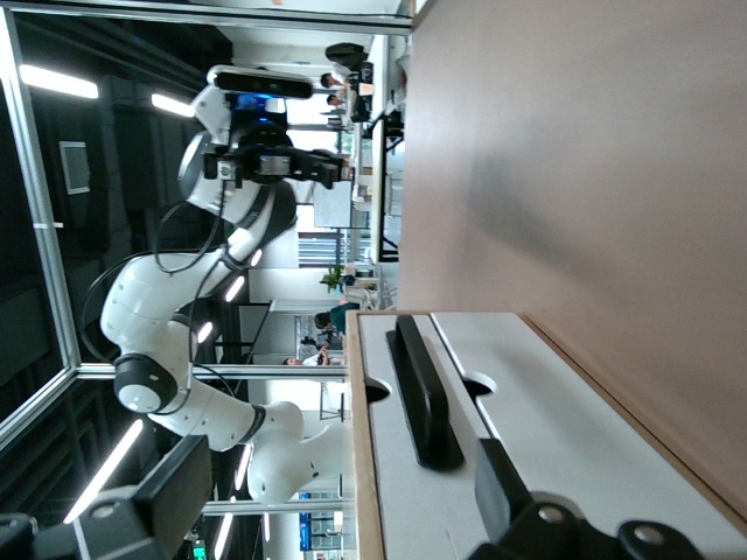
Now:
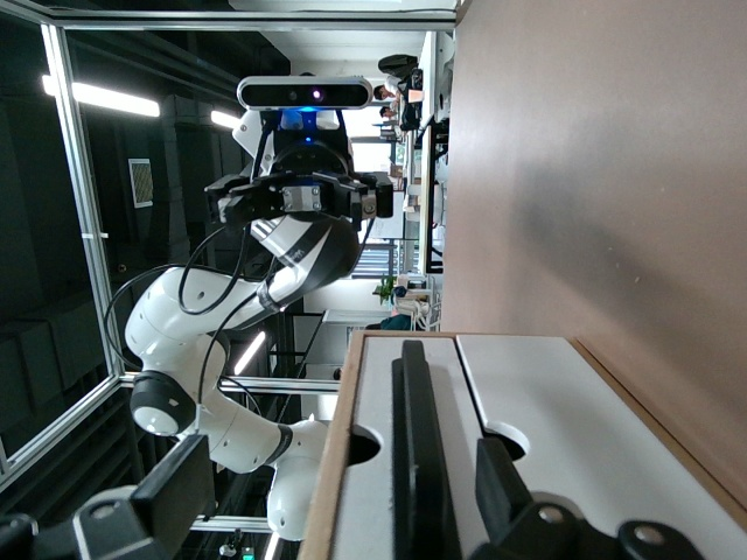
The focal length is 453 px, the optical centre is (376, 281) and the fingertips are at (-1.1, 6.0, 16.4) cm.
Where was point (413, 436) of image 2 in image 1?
[422, 376]
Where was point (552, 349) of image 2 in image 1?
[506, 321]
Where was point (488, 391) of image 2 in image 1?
[462, 351]
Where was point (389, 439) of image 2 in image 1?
[395, 385]
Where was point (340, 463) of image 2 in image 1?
[365, 402]
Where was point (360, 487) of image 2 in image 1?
[382, 415]
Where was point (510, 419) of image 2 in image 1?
[481, 369]
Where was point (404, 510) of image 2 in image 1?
[419, 424]
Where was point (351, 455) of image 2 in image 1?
[370, 397]
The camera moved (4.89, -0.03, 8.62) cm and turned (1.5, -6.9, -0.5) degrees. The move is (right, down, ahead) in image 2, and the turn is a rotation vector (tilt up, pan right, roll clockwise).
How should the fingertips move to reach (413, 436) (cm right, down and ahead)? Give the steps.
In image 1: (422, 376)
Lens distortion: small
Corrected for the turn = (422, 376) rotated by (-1.5, 6.9, 0.5) degrees = (478, 391)
Parallax in x = 478 - 413 = 65 px
Pixels from centre = 478 - 376 = 102 px
Depth = (focal length * move right - pixels from centre * move ahead) / parallax = (453 * 4.89 - 102 * 8.62) / 65 = (2215.17 - 879.24) / 65 = 1335.93 / 65 = 20.6 cm
Right of the camera = (x - centre x) * depth / focal length = (413 - 376) * 20.6 / 453 = 1.7 cm
Down from the camera = (y - centre y) * depth / focal length = (436 - 281) * 20.6 / 453 = 7.0 cm
From the fingertips = (right, down, depth) - fingertips = (1.7, 7.0, 20.6) - (-1.1, 6.0, 16.4) = (2.8, 1.0, 4.2) cm
Would the fingertips close on that exact spot? no
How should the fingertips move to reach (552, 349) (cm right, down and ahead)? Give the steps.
In image 1: (506, 321)
Lens distortion: small
Corrected for the turn = (506, 321) rotated by (-1.5, 6.9, 0.5) degrees = (567, 336)
Parallax in x = 567 - 552 = 15 px
Pixels from centre = 567 - 376 = 191 px
Depth = (focal length * move right - pixels from centre * move ahead) / parallax = (453 * 4.89 - 191 * 8.62) / 15 = (2215.17 - 1646.42) / 15 = 568.75 / 15 = 37.9 cm
Right of the camera = (x - centre x) * depth / focal length = (552 - 376) * 37.9 / 453 = 14.7 cm
Down from the camera = (y - centre y) * depth / focal length = (349 - 281) * 37.9 / 453 = 5.7 cm
From the fingertips = (right, down, depth) - fingertips = (14.7, 5.7, 37.9) - (-1.1, 6.0, 16.4) = (15.8, -0.3, 21.5) cm
Would the fingertips close on that exact spot? no
